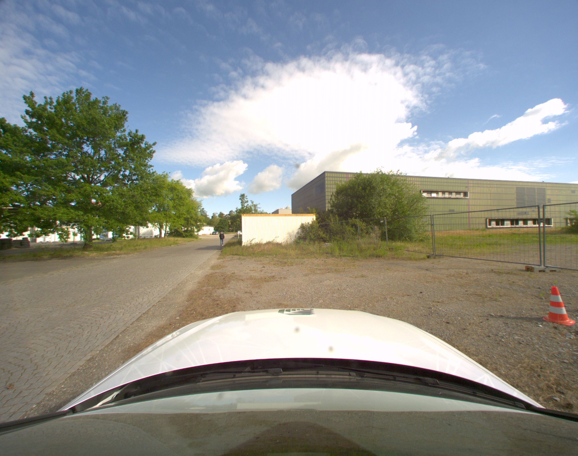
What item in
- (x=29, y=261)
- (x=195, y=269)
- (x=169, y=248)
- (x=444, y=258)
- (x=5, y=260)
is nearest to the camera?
(x=195, y=269)

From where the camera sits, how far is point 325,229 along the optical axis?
1846 cm

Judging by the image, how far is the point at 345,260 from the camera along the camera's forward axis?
986 cm

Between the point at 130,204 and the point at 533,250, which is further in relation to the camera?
the point at 130,204

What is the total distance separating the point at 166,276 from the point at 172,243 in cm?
2177

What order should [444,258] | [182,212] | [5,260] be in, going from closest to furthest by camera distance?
1. [444,258]
2. [5,260]
3. [182,212]

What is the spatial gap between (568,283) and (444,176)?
4156 cm

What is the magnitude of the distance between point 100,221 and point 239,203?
5918 centimetres

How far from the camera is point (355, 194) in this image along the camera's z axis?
1934 cm

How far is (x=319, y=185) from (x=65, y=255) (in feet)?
101

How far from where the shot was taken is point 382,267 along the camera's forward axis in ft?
26.1

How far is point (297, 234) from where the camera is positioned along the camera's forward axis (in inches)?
710

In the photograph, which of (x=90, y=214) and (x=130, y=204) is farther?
(x=130, y=204)

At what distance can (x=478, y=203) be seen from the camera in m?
41.1

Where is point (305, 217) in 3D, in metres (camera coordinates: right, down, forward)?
(1.06, -0.79, 18.21)

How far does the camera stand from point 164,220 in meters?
30.4

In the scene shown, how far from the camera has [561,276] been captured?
566 centimetres

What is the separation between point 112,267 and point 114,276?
2733 mm

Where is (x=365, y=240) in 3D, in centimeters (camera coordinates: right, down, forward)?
(497, 90, 1476)

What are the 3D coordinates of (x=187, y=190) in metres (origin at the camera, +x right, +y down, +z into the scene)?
(-16.71, -5.66, 34.39)

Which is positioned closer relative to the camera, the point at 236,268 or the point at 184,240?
the point at 236,268

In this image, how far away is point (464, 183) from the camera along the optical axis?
40.3m

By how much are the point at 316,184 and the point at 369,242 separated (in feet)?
79.6
